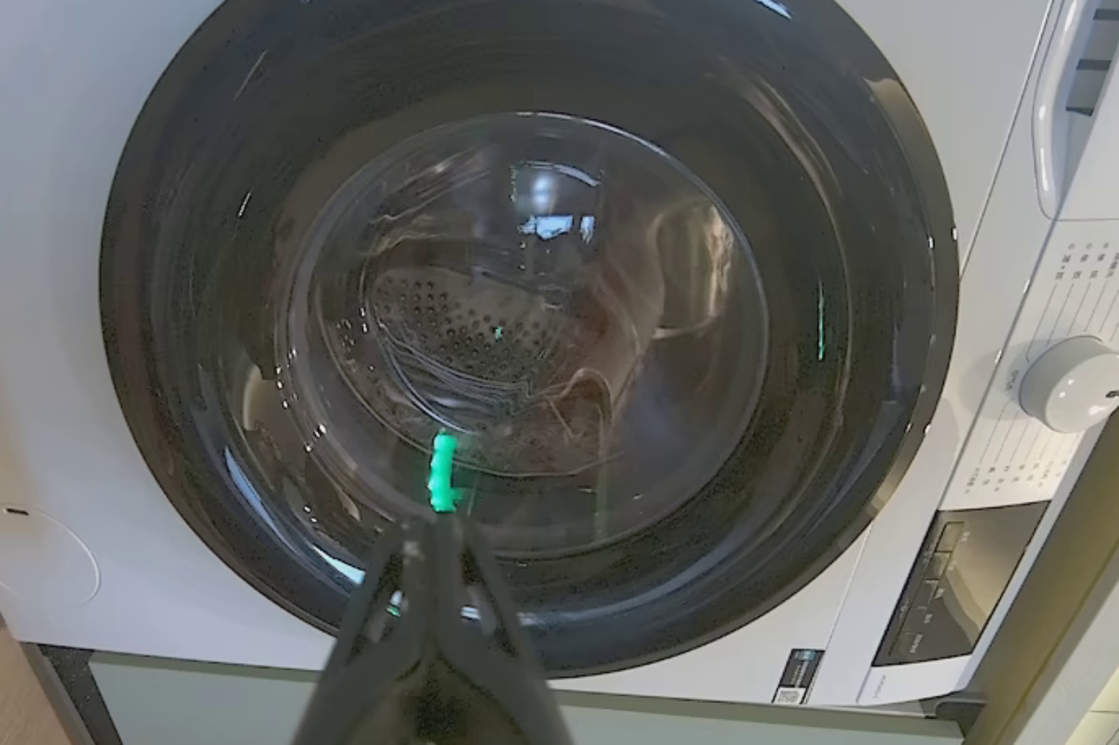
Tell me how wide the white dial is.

Around 0.051 m.

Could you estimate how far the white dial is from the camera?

Around 0.429 m.

